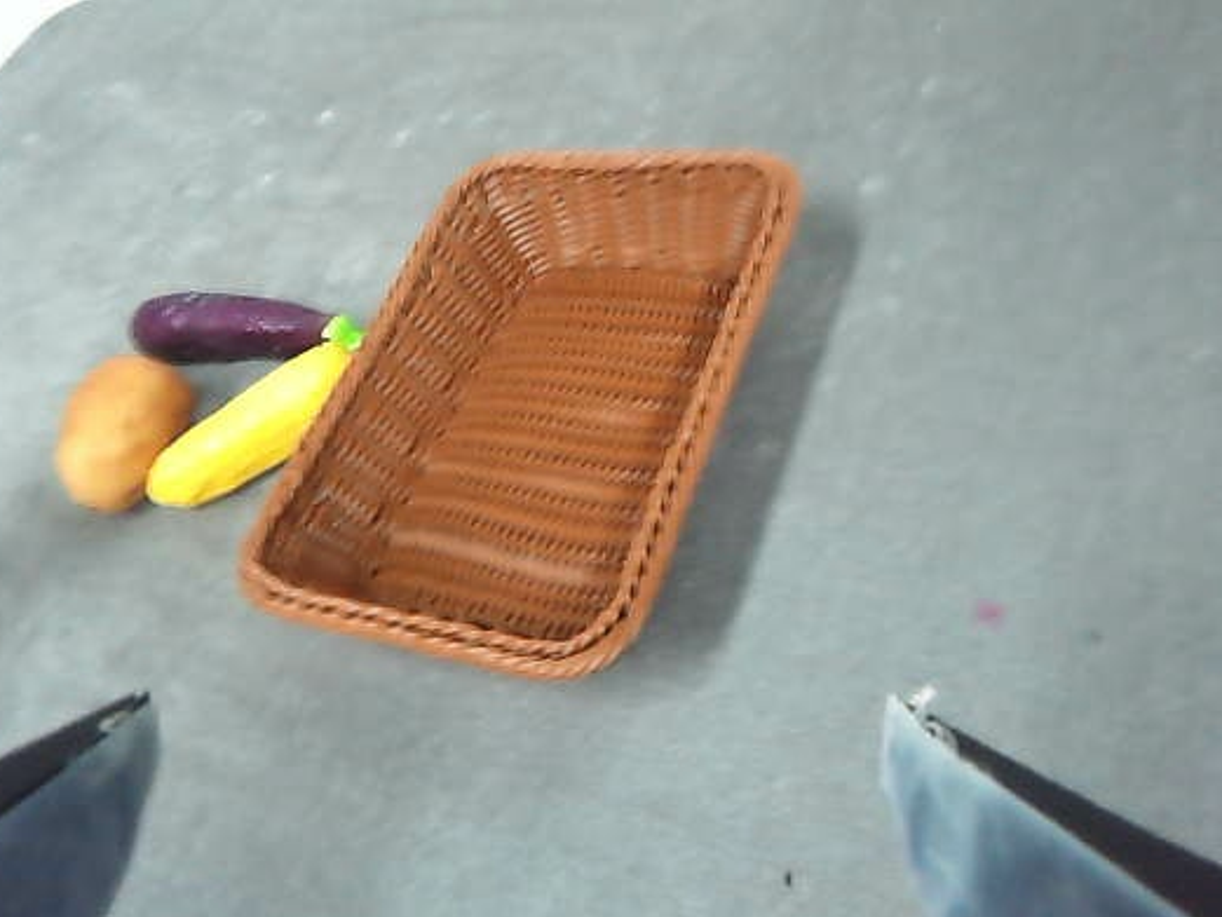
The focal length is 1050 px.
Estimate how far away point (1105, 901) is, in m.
0.093
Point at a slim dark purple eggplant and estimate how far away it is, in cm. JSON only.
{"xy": [186, 324], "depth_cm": 62.1}
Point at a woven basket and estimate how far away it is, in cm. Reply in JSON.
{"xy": [477, 505], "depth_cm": 51.4}
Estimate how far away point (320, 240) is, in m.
0.683
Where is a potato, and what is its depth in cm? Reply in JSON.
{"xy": [130, 406], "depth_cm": 56.7}
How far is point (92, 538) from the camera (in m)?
0.591
